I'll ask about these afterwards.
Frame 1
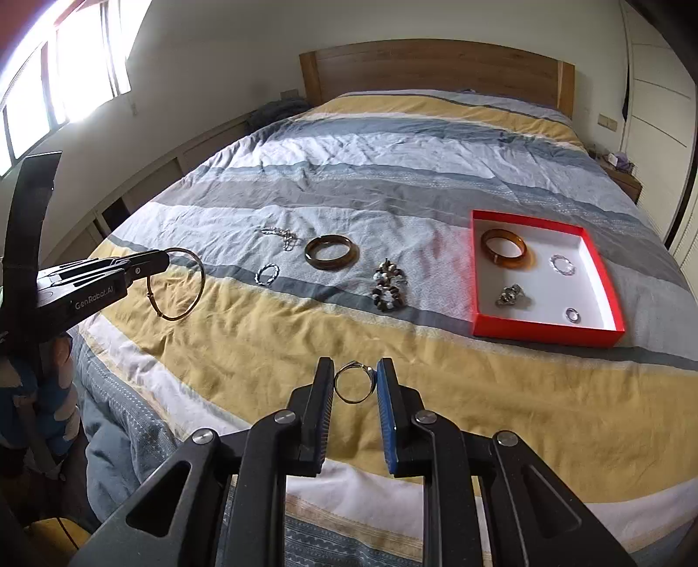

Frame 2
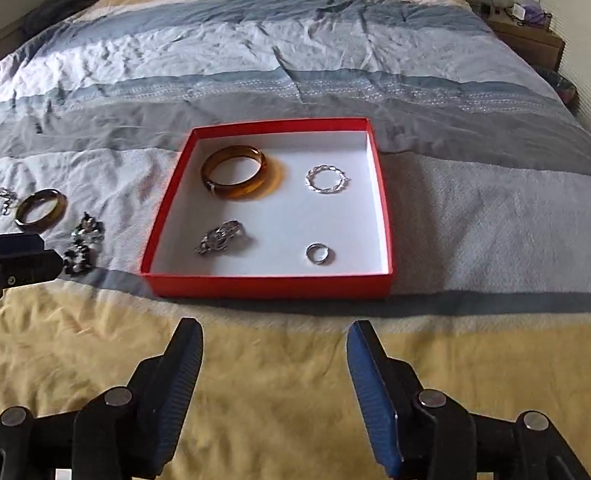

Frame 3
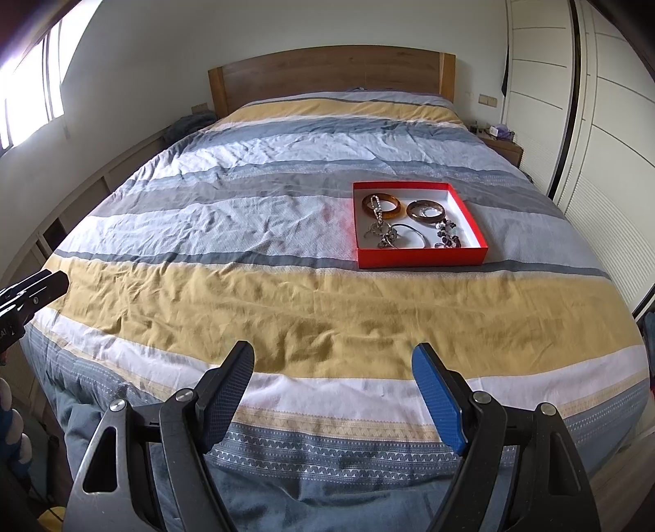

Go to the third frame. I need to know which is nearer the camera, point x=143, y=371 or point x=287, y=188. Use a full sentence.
Looking at point x=143, y=371 and point x=287, y=188, what sits nearer the lens is point x=143, y=371.
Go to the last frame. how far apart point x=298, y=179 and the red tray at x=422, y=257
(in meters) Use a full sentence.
The straight-line distance between point x=298, y=179 and the red tray at x=422, y=257 is 0.388 m.
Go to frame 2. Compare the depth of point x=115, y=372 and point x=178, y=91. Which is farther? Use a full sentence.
Of point x=115, y=372 and point x=178, y=91, the one farther from the camera is point x=178, y=91.
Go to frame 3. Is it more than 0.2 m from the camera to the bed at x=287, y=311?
Yes
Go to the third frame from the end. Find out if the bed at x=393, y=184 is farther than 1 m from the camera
No
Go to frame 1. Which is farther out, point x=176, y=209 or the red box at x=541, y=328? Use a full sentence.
Between point x=176, y=209 and the red box at x=541, y=328, the object deeper in the scene is point x=176, y=209.
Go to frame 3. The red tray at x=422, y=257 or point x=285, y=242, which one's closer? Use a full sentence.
Out of point x=285, y=242 and the red tray at x=422, y=257, closest to the camera is the red tray at x=422, y=257.
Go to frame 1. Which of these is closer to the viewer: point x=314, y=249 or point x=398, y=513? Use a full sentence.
In the depth comparison of point x=314, y=249 and point x=398, y=513, the closer one is point x=398, y=513.
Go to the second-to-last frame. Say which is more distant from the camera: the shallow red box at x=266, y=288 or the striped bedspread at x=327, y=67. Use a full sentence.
Of the shallow red box at x=266, y=288 and the striped bedspread at x=327, y=67, the more distant from the viewpoint is the striped bedspread.
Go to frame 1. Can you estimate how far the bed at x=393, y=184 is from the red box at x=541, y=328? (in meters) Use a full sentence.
In the real scene, the red box at x=541, y=328 and the bed at x=393, y=184 are separated by 0.428 m, point to point.
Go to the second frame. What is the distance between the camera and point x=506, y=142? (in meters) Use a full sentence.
Point x=506, y=142 lies at roughly 0.430 m from the camera.
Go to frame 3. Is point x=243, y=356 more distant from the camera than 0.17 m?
No
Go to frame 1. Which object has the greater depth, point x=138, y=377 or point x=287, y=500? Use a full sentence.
Between point x=138, y=377 and point x=287, y=500, the greater distance from the camera belongs to point x=138, y=377.
